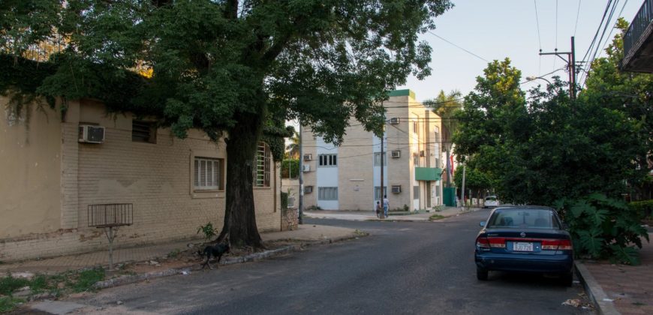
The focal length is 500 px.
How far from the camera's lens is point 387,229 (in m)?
25.7

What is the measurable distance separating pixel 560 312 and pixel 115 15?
925 cm

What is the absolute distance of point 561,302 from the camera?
7.81 meters

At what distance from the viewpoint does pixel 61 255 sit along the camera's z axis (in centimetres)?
1244

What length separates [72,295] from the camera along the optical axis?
8.40 meters

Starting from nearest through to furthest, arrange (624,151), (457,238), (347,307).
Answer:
(347,307)
(624,151)
(457,238)

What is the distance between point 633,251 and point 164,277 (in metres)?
10.4

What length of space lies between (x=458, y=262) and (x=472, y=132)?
13618 millimetres

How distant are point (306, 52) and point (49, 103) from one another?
6917 millimetres

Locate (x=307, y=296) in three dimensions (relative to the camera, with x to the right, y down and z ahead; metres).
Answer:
(-0.31, 2.26, 8.10)

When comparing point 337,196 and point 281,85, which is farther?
point 337,196

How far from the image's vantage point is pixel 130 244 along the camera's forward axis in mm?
14359

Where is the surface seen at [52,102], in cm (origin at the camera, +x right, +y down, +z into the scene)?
(-673, -135, 1224)

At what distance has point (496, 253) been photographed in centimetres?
893

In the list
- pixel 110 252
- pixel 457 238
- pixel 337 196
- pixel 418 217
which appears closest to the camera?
pixel 110 252

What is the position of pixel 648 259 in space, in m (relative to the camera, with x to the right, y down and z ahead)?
(7.76, 2.46, 12.04)

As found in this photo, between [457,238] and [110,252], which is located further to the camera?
[457,238]

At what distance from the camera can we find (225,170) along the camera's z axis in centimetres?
1875

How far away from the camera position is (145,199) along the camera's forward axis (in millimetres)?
15070

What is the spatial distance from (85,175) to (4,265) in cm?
306

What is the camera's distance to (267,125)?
20484 mm

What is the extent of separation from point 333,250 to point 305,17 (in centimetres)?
746

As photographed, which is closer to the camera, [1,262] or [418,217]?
[1,262]
